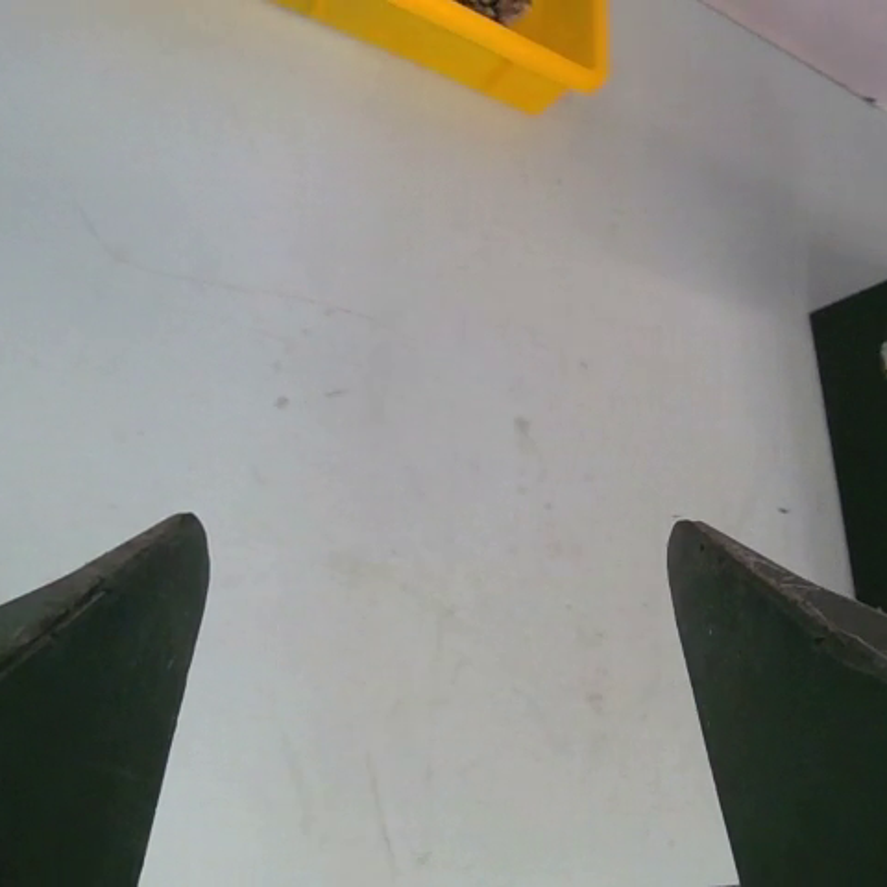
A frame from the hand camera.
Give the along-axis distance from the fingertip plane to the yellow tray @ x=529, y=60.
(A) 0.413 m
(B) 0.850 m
(A) 0.413 m

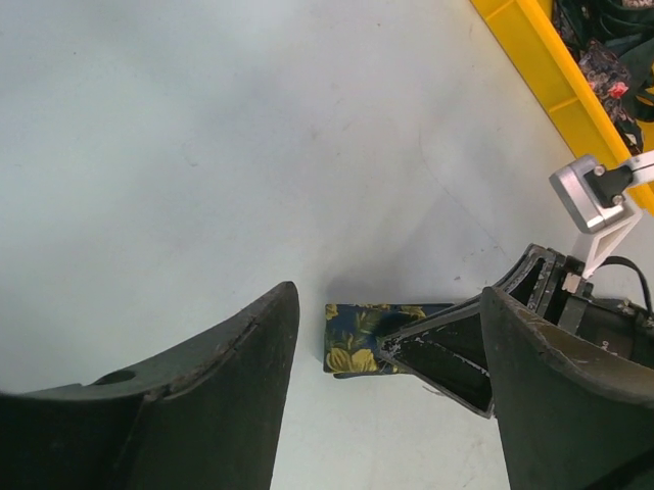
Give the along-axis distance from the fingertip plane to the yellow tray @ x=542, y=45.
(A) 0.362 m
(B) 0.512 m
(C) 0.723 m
(A) 0.362 m

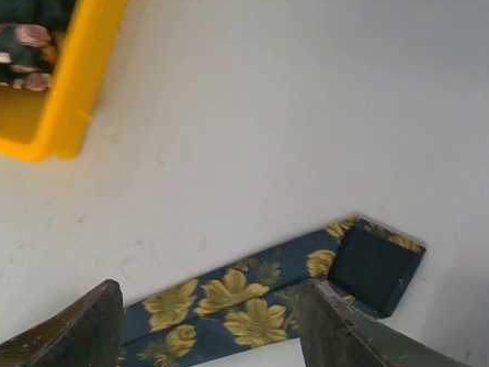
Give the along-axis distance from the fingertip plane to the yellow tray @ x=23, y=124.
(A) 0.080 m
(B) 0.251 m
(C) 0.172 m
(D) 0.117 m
(B) 0.251 m

